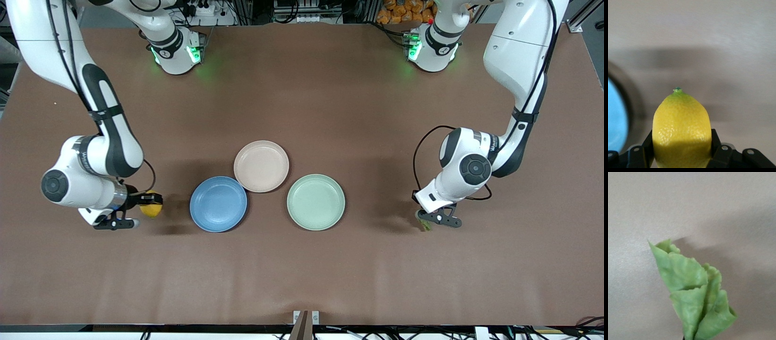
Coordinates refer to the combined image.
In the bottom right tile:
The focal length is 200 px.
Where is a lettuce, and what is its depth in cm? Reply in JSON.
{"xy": [696, 301], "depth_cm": 12.5}
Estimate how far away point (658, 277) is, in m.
0.19
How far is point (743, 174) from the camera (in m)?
0.17
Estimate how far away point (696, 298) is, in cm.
12.5
